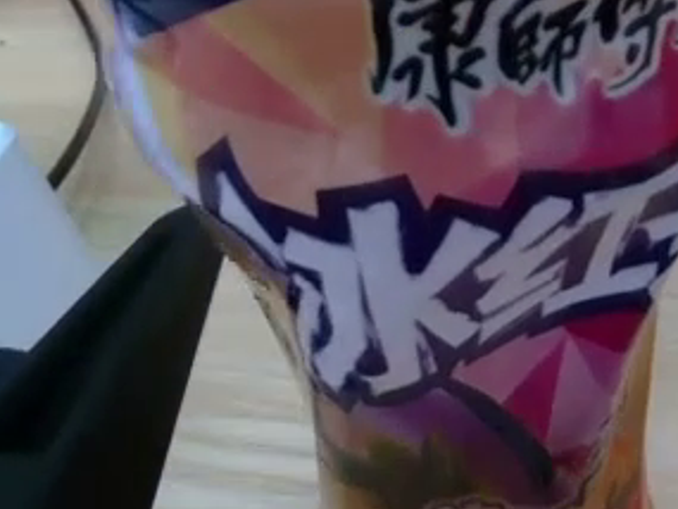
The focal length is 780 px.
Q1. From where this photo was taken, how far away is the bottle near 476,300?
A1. Around 6.3cm

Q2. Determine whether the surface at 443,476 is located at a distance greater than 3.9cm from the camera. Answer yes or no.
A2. Yes

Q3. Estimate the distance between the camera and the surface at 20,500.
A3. Around 7.5cm

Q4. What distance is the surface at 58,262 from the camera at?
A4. Around 21.3cm

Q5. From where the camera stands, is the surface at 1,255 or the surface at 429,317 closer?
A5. The surface at 429,317

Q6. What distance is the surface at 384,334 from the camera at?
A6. Around 6.6cm

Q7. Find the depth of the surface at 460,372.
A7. Around 7.0cm

